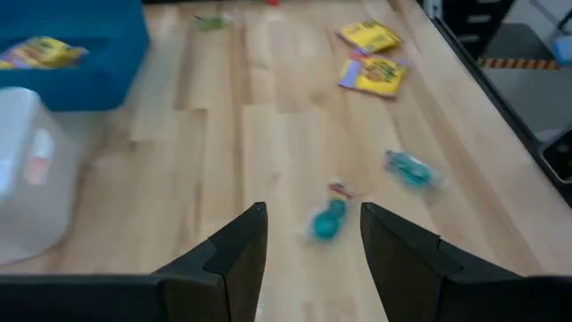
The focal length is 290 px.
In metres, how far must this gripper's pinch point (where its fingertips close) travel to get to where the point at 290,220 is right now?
0.171

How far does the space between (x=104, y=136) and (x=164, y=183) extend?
0.110 meters

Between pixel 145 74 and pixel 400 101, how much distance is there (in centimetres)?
35.0

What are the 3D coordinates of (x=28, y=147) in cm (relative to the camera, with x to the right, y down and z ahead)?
(-21.3, -1.4, 23.4)

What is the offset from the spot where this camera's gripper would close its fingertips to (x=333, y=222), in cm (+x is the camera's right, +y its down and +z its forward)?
(3.1, 3.4, 15.4)

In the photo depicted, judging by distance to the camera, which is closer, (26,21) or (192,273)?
(192,273)

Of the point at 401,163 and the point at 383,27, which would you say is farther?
the point at 383,27

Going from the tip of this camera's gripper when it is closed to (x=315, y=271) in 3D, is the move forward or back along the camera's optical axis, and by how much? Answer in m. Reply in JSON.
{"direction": "forward", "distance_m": 0.140}

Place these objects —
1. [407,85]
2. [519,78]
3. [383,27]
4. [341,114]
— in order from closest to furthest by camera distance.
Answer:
1. [341,114]
2. [407,85]
3. [383,27]
4. [519,78]

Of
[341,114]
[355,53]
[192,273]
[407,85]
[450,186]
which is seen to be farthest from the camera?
[355,53]

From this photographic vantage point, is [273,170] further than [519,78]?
No

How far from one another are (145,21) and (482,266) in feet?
1.656

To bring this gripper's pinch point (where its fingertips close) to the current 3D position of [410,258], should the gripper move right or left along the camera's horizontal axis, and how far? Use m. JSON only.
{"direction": "right", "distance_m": 0.020}

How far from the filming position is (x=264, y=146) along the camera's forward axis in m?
0.329

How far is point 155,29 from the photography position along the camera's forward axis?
0.471 meters

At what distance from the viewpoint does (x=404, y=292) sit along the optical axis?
0.243 ft

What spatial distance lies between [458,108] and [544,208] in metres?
0.145

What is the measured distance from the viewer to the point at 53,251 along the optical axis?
0.260 meters

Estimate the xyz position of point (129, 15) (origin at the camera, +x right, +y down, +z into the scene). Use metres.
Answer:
(-0.211, -0.196, 0.379)

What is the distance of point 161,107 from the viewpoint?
36.6 cm

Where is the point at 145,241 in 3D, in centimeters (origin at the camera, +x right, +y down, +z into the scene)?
(-13.3, 7.1, 26.6)

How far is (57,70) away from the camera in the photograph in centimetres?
30.7

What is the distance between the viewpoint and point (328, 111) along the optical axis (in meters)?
0.361

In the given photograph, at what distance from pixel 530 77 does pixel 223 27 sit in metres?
2.095

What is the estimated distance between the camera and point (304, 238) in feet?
0.876

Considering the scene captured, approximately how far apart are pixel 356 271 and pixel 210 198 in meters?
0.155

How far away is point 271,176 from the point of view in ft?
1.003
